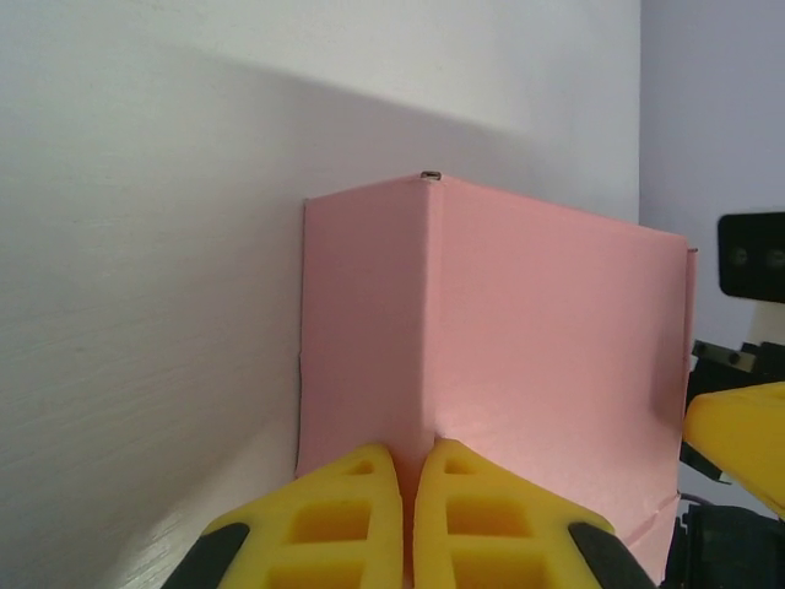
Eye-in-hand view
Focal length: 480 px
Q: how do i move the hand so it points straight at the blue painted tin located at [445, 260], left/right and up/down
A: I don't see a blue painted tin.
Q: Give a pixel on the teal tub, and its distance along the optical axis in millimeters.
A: There isn't a teal tub in this view.
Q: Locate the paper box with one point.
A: [552, 331]
